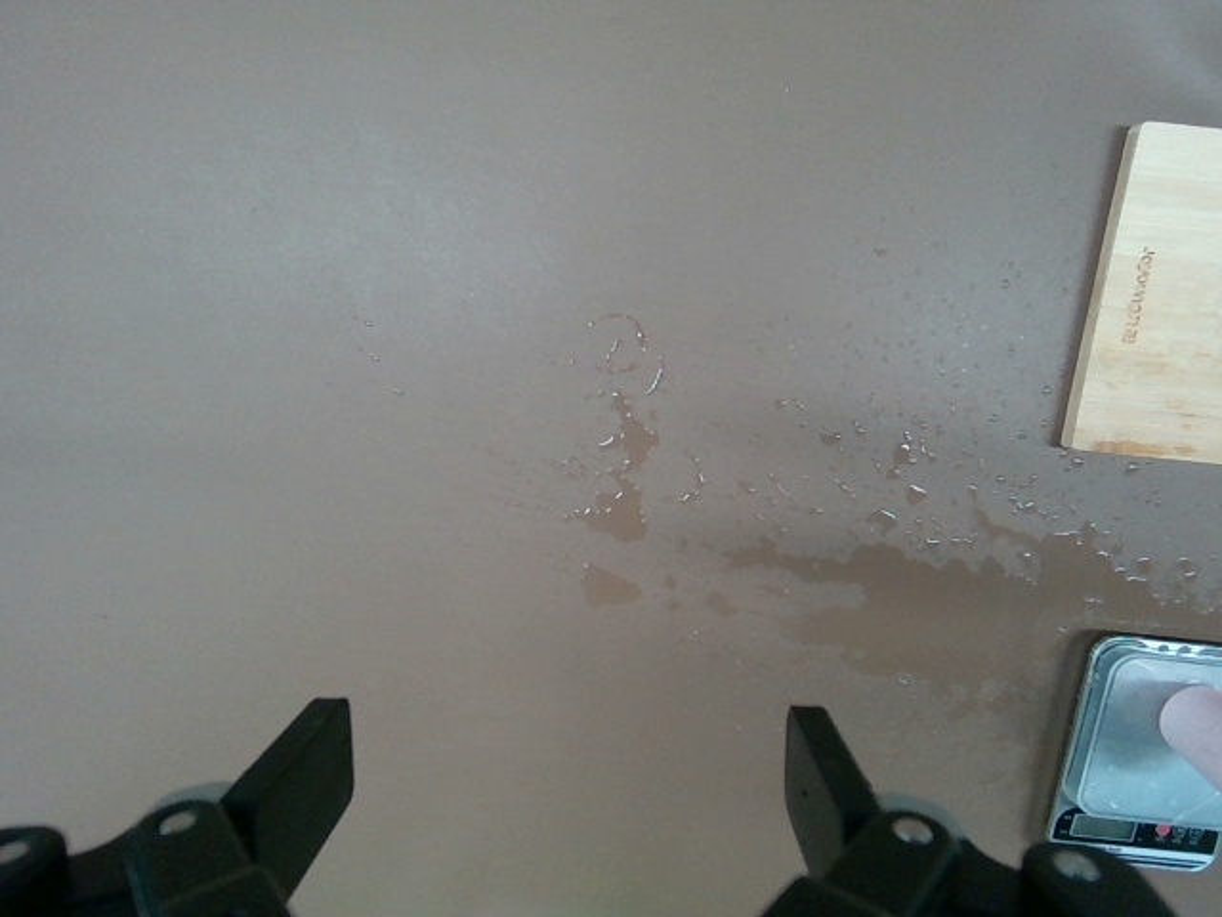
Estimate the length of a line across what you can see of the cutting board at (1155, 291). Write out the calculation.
True span ≈ 24.1 cm
Opposite edges: (1141, 456), (1171, 125)
Span in the image = √((1171 − 1141)² + (456 − 125)²) = 332 px
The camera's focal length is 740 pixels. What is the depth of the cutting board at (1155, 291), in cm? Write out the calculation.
Depth = focal length × true span / span in the image = 740 × 24.1 / 332 = 53.7 cm
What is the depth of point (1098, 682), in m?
0.586
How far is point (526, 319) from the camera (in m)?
0.566
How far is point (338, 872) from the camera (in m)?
0.654
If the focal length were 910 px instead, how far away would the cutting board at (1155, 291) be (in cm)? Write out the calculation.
Depth = focal length × true span / span in the image = 910 × 24.1 / 332 = 66.1 cm
